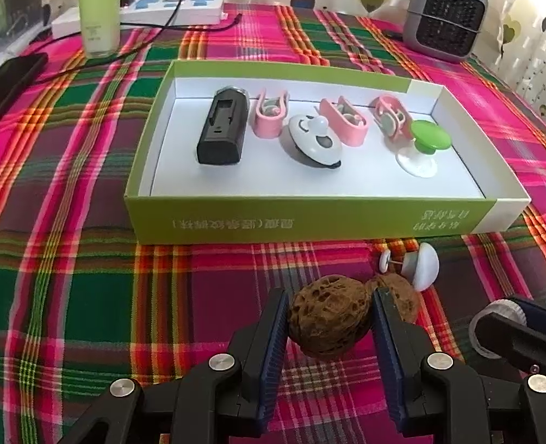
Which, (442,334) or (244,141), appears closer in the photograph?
(442,334)

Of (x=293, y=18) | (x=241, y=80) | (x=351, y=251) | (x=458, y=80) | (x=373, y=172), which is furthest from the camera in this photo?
(x=293, y=18)

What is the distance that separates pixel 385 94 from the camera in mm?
262

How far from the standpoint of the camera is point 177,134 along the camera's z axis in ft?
0.743

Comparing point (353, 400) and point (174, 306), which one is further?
point (174, 306)

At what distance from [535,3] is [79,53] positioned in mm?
835

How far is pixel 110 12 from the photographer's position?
0.275 m

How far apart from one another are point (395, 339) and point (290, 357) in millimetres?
69

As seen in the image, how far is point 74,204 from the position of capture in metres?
0.181

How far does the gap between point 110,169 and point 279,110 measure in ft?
0.404

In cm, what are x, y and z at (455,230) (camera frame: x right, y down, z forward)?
(11.3, 0.6, 18.7)

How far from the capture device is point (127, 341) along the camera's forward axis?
13.8 centimetres

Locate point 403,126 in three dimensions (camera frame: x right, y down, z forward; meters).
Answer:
(0.102, -0.076, 0.243)

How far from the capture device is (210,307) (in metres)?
0.153

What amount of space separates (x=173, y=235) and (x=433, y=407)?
0.137m

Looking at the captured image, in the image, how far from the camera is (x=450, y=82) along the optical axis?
14.07 inches

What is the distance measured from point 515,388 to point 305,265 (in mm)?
121

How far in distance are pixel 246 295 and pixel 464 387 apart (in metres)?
0.112

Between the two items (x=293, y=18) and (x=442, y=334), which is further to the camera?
(x=293, y=18)

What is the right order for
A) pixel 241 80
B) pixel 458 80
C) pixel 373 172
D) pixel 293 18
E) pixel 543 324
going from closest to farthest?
pixel 543 324
pixel 373 172
pixel 241 80
pixel 458 80
pixel 293 18

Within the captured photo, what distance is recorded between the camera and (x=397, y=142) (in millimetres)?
243

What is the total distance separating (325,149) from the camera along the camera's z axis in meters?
0.205

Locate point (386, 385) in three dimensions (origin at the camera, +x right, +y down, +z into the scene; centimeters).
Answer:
(2.9, 4.5, 8.0)
